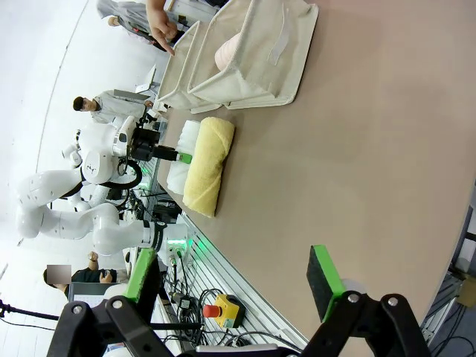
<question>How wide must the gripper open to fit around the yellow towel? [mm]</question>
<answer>72 millimeters</answer>
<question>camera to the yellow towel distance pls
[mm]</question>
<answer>580 millimeters</answer>
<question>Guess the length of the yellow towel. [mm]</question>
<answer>212 millimeters</answer>
